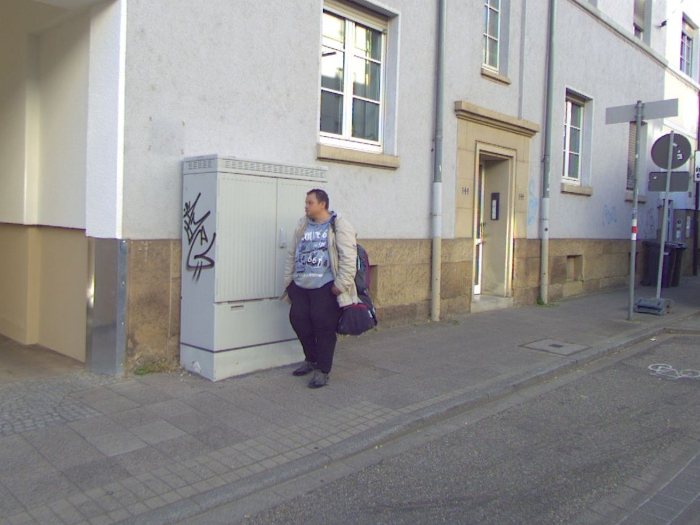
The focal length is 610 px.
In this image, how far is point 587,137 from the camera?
1314 centimetres

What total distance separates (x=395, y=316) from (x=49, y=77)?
485 cm

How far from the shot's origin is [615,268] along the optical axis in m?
14.3

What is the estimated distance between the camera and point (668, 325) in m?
9.63

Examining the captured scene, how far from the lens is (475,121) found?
9.28 metres

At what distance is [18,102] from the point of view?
5.85 metres

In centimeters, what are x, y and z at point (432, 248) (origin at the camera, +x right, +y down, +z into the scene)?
(110, -19, 852)

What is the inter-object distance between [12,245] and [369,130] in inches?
182

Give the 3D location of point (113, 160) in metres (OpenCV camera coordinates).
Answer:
(-1.96, -0.82, 4.87)

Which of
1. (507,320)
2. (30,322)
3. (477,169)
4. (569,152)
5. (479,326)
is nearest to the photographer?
(30,322)

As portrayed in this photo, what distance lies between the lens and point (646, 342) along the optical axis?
8409 millimetres

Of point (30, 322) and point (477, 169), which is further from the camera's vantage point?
point (477, 169)

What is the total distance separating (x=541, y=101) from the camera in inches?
435

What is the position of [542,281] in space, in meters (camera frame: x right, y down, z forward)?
(3.35, 0.31, 11.40)

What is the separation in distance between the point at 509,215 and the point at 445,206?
2.04 m

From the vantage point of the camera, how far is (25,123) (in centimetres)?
571

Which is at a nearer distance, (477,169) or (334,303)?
(334,303)

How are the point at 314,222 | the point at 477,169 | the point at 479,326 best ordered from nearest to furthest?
the point at 314,222 < the point at 479,326 < the point at 477,169

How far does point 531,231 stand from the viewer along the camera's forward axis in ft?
36.1

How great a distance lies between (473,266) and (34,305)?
767cm

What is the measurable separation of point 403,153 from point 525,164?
3.46 m

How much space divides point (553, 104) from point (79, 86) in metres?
8.42

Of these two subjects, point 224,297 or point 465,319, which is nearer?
point 224,297
